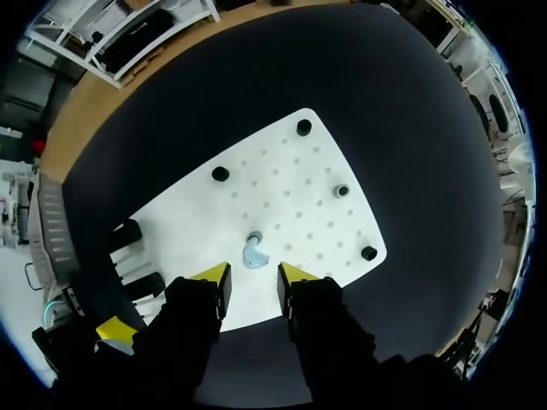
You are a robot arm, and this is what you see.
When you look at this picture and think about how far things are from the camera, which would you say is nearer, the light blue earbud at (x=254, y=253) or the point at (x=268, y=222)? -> The light blue earbud at (x=254, y=253).
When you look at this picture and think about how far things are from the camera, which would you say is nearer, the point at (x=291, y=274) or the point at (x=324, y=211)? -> The point at (x=291, y=274).
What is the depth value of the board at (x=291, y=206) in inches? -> 5.8 in.
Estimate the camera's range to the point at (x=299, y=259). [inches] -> 5.7 in.
